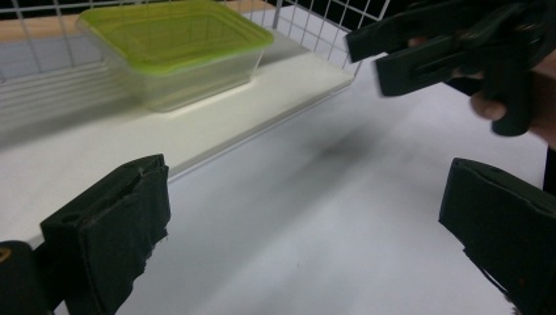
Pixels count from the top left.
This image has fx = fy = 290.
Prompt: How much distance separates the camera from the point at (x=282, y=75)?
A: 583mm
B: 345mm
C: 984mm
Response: B

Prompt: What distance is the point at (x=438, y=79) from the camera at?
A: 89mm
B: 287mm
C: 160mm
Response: C

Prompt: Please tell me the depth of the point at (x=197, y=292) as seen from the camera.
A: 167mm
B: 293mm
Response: A

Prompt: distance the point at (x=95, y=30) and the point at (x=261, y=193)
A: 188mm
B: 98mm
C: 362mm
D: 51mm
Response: A

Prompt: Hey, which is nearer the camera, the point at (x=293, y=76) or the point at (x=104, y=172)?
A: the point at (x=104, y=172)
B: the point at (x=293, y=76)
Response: A

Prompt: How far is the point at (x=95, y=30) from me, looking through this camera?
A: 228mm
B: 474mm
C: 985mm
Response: A

